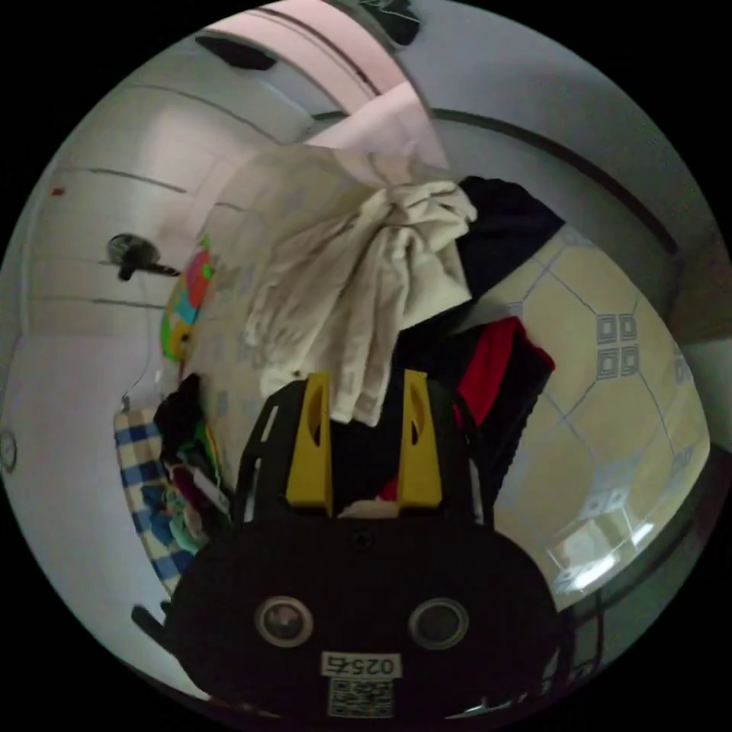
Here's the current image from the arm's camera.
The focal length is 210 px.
From where this photo was taken, how far away is the point at x=191, y=391?
A) 838mm
B) 246mm
C) 454mm
D) 1545mm
C
What's the distance from my viewpoint to the point at x=193, y=377?
A) 474mm
B) 286mm
C) 785mm
A
what is distance of the point at x=194, y=380 to the camera
A) 919mm
B) 470mm
B
What's the spatial distance between the point at x=194, y=380 and the point at x=193, y=377 in millimeters?
13mm.
